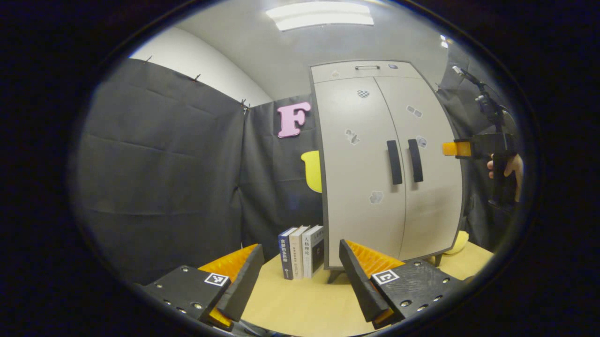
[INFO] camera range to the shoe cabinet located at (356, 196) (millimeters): 457
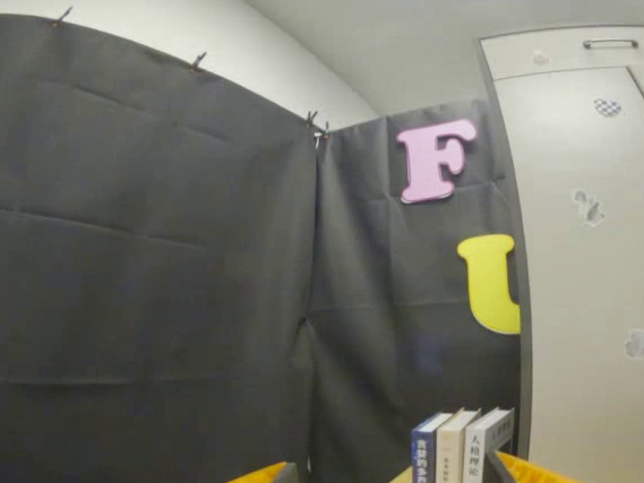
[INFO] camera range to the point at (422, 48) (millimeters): 2186
